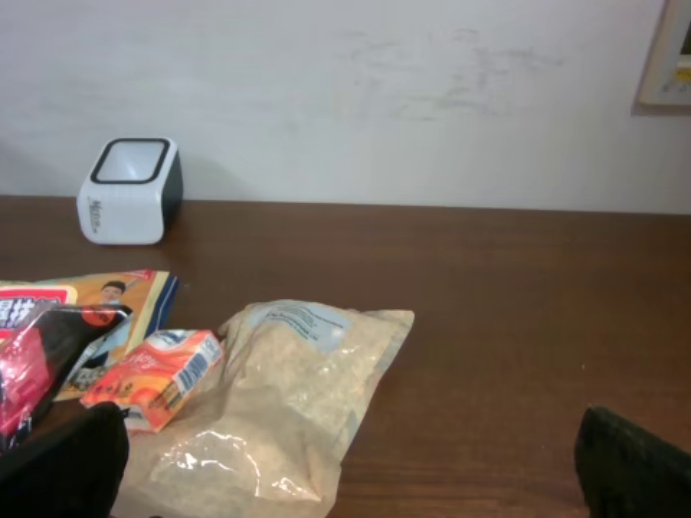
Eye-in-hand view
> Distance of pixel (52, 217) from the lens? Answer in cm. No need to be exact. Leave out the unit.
57
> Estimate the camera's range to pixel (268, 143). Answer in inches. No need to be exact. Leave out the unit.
23
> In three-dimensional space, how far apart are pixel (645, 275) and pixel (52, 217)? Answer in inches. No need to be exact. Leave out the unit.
27
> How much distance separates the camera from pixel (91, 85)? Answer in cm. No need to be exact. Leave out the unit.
57
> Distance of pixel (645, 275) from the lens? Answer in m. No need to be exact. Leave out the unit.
0.48
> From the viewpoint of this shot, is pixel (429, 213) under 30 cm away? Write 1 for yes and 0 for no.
0
